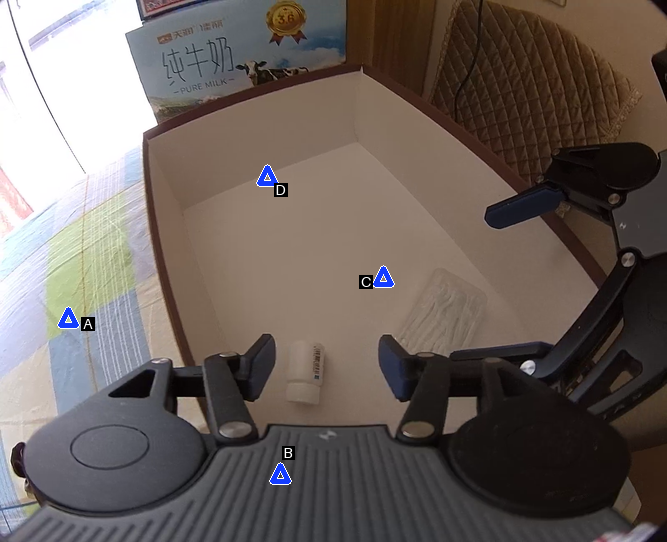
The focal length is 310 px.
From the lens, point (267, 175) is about 0.350 meters away.
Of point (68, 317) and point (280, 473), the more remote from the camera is point (68, 317).
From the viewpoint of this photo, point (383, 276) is 0.280 meters away.
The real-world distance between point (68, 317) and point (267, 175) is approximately 0.293 meters.
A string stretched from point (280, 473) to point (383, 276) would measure 0.242 meters.
